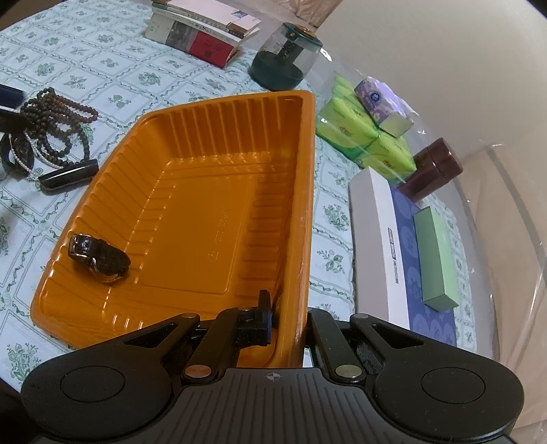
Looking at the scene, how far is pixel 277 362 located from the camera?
0.274 ft

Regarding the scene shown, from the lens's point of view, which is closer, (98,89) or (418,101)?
(98,89)

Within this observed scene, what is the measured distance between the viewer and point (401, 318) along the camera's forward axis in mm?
295

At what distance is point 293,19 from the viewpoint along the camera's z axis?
1.247 metres

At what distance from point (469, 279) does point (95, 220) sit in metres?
1.016

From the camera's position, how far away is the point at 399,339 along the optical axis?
0.210 ft

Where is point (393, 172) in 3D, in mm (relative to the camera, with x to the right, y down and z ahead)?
(270, -114, 529)

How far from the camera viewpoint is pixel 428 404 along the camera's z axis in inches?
1.45

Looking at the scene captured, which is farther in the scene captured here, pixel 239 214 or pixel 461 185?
pixel 461 185

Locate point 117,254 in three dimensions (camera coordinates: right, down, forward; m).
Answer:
(-0.129, 0.025, 0.182)

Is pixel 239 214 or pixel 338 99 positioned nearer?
pixel 239 214

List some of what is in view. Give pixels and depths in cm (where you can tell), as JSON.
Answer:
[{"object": "green box", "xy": [435, 259], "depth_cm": 37.0}, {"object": "green-based glass jar", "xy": [284, 61]}, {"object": "white box", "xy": [380, 246], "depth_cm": 34.9}, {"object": "bead strings", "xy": [58, 129]}, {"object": "black bangle", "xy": [20, 153]}, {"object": "orange plastic tray", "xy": [205, 191], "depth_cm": 24.8}]

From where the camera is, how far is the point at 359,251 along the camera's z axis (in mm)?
374

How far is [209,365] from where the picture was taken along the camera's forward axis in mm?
54

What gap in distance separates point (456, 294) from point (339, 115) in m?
0.400

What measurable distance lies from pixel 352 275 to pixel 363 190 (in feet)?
0.496

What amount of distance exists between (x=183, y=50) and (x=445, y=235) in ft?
2.165

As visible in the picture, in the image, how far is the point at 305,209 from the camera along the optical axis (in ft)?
0.420
